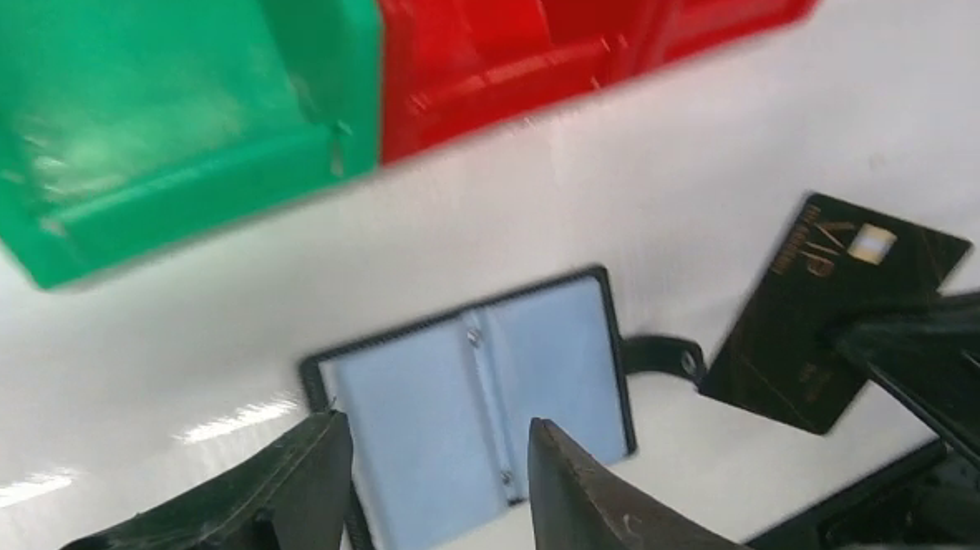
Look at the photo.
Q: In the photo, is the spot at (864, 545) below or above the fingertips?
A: below
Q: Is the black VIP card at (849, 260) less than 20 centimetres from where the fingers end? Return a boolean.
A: true
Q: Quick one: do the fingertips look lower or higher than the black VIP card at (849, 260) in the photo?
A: lower
